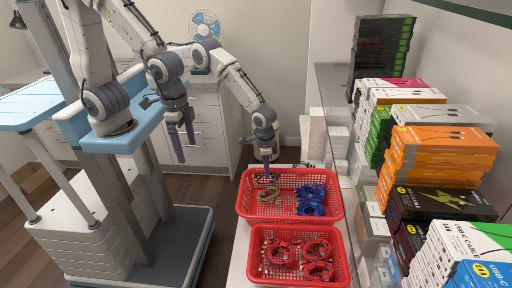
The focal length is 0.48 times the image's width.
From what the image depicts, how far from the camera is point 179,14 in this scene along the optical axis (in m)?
2.06

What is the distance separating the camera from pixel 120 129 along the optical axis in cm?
82.9

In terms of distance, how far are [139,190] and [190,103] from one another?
721mm

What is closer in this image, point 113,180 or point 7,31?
point 113,180

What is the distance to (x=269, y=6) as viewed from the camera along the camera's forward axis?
194.4 cm

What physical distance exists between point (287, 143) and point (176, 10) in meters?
1.54

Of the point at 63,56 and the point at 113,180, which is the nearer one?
the point at 63,56

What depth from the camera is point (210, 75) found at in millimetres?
1808

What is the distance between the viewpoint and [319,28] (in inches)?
53.16

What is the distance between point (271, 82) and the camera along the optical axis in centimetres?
228.3

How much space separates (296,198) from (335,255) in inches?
10.86

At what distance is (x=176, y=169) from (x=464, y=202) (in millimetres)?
2183

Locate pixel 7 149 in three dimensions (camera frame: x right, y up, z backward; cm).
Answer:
(-216.5, -4.8, -222.0)

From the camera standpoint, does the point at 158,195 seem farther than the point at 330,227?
Yes

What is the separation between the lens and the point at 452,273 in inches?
11.96

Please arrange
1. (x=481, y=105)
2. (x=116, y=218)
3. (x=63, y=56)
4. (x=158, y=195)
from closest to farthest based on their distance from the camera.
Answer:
1. (x=481, y=105)
2. (x=63, y=56)
3. (x=116, y=218)
4. (x=158, y=195)

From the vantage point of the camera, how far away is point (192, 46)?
837mm

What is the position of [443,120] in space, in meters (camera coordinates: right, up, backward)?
(0.360, 0.045, -0.489)

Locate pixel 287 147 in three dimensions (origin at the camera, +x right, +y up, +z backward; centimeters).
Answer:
(32.1, -3.6, -259.9)

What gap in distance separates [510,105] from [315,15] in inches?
40.19

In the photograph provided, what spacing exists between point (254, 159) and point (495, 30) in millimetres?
2024

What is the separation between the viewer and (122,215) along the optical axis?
1.13 m

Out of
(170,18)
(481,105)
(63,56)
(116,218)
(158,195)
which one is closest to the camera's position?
(481,105)
